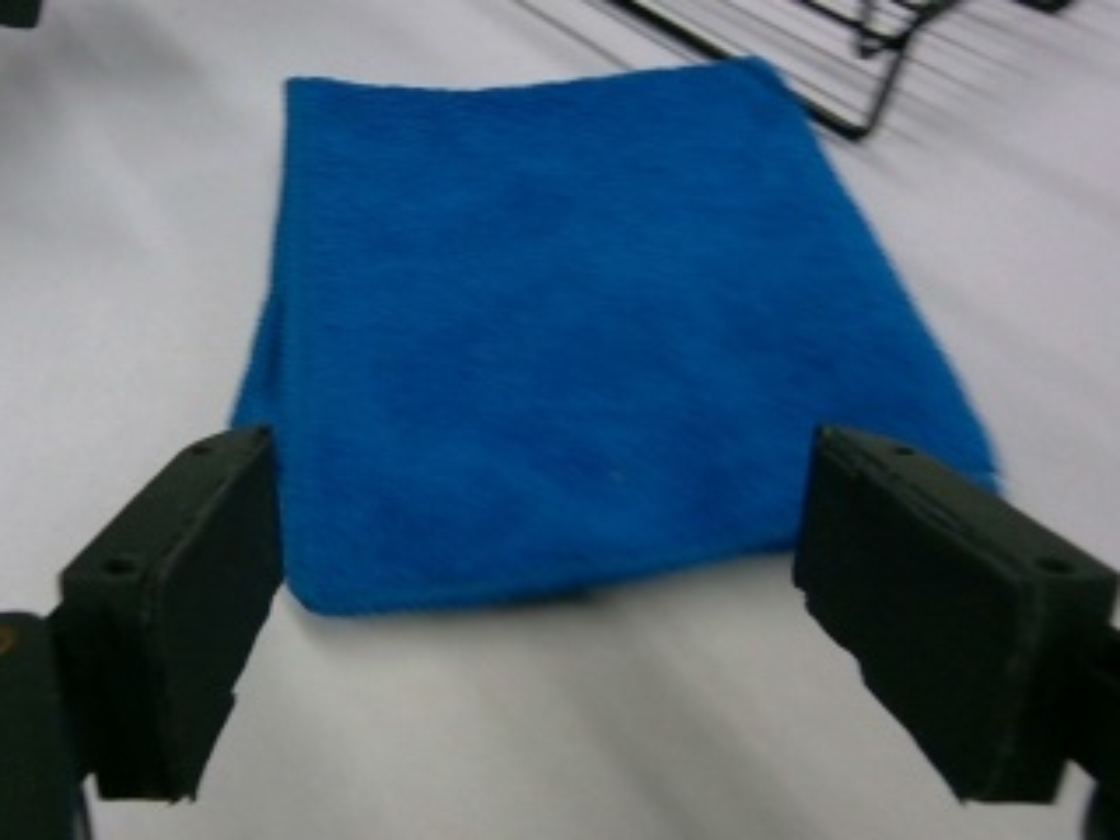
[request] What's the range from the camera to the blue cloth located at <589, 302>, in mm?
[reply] 187mm
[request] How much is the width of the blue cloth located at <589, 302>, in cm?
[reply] 15.6cm
